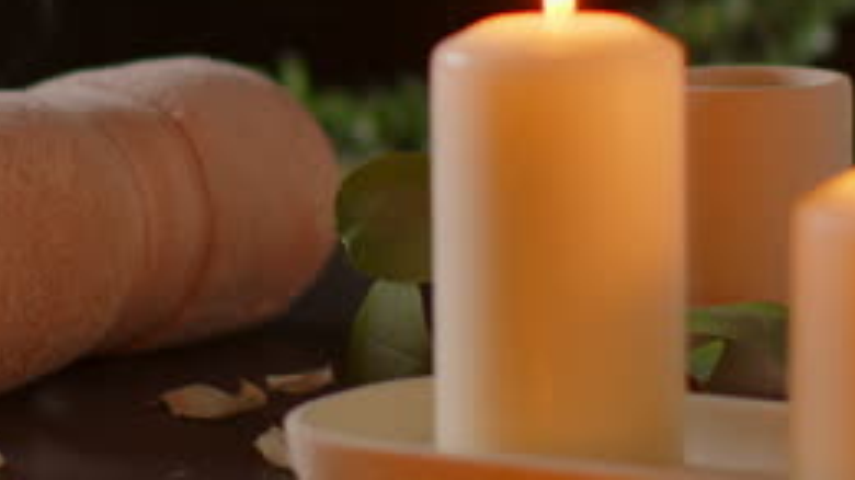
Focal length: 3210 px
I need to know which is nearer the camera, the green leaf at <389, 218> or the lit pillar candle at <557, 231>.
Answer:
the lit pillar candle
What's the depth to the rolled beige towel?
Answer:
46.3 in
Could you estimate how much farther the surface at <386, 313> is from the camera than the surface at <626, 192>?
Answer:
7.5 in
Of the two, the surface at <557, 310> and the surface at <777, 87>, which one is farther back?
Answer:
the surface at <777, 87>
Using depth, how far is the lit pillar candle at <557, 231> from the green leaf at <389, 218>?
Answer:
6.8 in
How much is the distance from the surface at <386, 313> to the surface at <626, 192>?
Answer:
8.1 in
